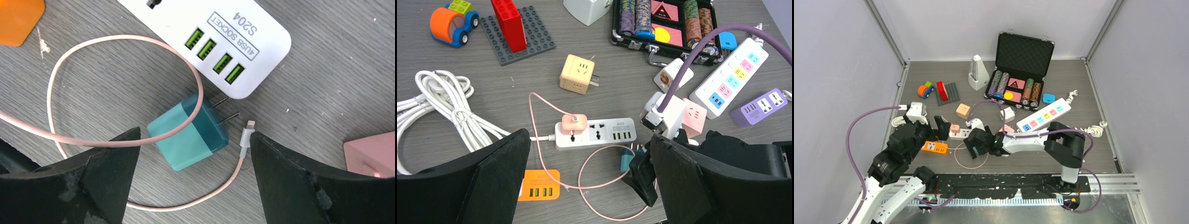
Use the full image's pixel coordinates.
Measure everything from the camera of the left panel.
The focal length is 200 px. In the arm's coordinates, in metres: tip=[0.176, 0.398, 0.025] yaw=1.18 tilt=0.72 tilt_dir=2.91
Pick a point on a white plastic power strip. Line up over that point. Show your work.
White plastic power strip: at (186, 24)
Spot straight below the gripper: (194, 135)
Error right in the image ≈ -0.001 m
Error up in the image ≈ 0.072 m
Image right, in the arm's axes = (cos(yaw), sin(yaw)) = (cos(1.18), sin(1.18)) = (0.381, 0.925)
Image up, in the arm's axes = (-sin(yaw), cos(yaw)) = (-0.925, 0.381)
Move = error right × image right + error up × image up = -0.001 × (0.381, 0.925) + 0.072 × (-0.925, 0.381) = (-0.067, 0.027) m
New position = tip + move = (0.176, 0.398) + (-0.067, 0.027) = (0.109, 0.425) m
Length of the move = √((-0.067)² + 0.027²) = 0.072 m
Lined up before moving (within 0.02 m)? 0.072 ≥ 0.02, so no
